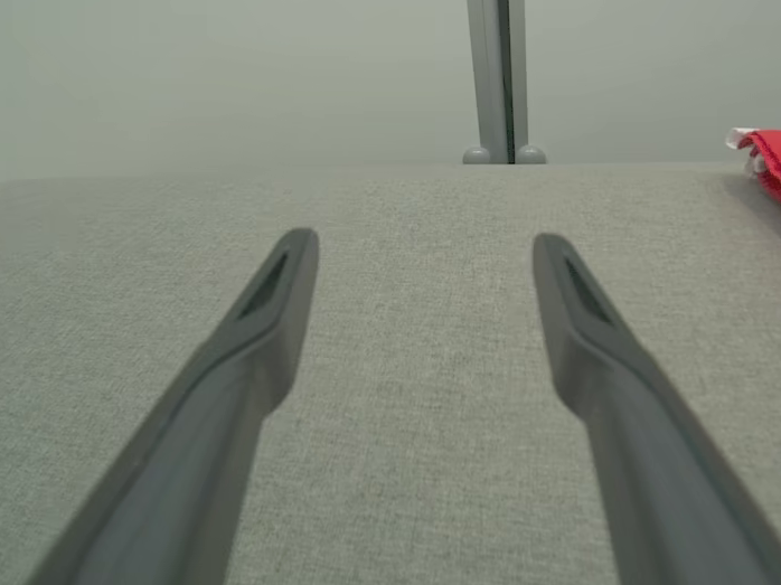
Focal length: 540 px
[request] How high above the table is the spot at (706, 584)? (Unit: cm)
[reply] It's 13.0 cm up.
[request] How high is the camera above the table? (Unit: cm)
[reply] It's 19.1 cm up.
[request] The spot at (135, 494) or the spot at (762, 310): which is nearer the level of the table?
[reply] The spot at (762, 310) is lower.
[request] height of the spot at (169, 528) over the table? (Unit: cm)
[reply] It's 13.8 cm up.
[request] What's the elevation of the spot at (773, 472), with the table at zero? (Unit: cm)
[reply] It's 0.0 cm up.
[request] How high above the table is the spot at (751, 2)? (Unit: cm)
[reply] Its height is 3.8 cm.
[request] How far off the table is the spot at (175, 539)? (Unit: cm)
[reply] It's 13.7 cm up.
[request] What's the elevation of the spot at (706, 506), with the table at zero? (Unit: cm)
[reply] Its height is 13.0 cm.
